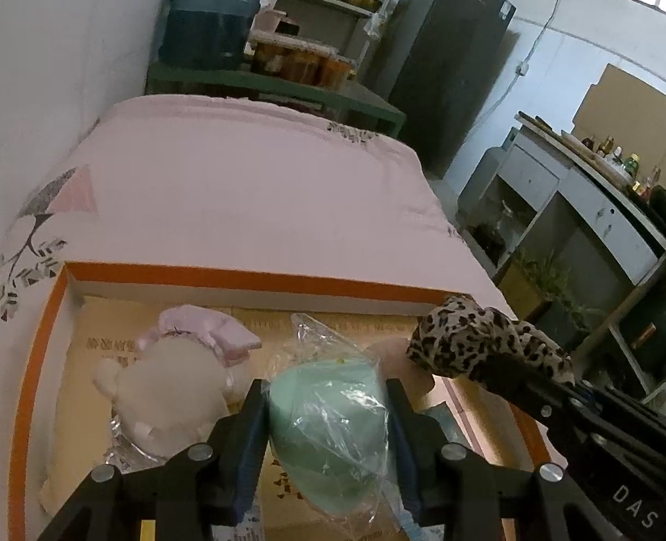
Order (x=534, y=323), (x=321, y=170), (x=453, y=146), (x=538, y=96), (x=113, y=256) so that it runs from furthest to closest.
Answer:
(x=453, y=146)
(x=538, y=96)
(x=534, y=323)
(x=321, y=170)
(x=113, y=256)

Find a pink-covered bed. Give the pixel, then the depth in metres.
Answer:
(250, 205), 0.312 metres

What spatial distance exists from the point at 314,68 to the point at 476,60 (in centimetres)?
151.7

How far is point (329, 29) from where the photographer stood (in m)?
1.763

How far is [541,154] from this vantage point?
1.131 m

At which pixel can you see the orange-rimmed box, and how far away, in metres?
[245,278], 0.196 metres

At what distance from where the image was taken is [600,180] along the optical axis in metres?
0.859

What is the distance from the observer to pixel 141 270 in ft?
0.559

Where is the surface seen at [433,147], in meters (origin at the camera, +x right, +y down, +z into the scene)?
(0.705, -0.876, 2.184)

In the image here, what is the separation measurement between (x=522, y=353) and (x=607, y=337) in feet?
4.107

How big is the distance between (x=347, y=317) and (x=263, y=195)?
165 mm

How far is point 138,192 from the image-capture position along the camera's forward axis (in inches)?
10.68

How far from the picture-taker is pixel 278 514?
124mm

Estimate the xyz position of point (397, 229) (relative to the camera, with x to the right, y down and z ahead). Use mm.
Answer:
(74, -48, 378)

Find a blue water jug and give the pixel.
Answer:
(218, 8)

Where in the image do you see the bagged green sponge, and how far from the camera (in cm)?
(327, 439), 9.1 cm

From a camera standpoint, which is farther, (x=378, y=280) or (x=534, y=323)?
(x=534, y=323)

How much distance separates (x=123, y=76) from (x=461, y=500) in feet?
2.547

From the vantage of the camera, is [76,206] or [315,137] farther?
[315,137]

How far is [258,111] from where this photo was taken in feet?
1.577

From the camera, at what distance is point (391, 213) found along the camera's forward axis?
15.79 inches
